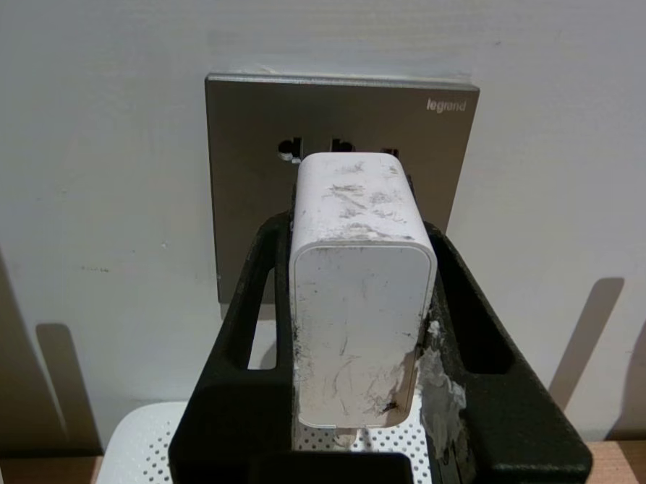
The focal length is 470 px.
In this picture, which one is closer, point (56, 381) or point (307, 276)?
point (307, 276)

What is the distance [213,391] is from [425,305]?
1.88 inches

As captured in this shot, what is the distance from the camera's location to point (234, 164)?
0.516 ft

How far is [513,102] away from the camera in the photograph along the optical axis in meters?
0.162

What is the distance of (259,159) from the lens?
0.157 meters

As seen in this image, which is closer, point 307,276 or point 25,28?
point 307,276

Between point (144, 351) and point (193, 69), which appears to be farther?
point (144, 351)

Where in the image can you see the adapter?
(362, 303)

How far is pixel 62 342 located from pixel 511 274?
0.655 feet

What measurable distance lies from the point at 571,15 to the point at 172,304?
17.9 centimetres

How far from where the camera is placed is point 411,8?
5.67 inches

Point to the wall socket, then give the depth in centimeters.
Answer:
(251,173), 15.9 centimeters

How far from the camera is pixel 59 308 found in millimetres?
194

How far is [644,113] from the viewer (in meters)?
0.168

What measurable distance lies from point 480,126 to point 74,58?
0.135 meters

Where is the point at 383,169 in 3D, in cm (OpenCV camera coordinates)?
(1.5, -1.8, 11.8)

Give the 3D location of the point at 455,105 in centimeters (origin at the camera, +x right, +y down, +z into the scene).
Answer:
(4.3, -4.4, 15.3)

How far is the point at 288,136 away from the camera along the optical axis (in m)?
0.154

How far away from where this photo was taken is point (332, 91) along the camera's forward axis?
147 millimetres
